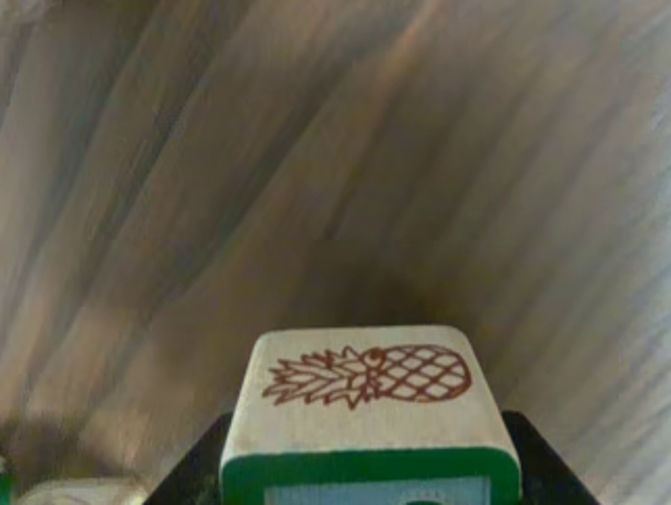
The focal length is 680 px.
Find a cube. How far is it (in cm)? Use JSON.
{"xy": [367, 478], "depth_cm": 7.1}
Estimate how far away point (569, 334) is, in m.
0.096
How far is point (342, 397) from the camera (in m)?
0.080
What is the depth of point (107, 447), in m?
0.133
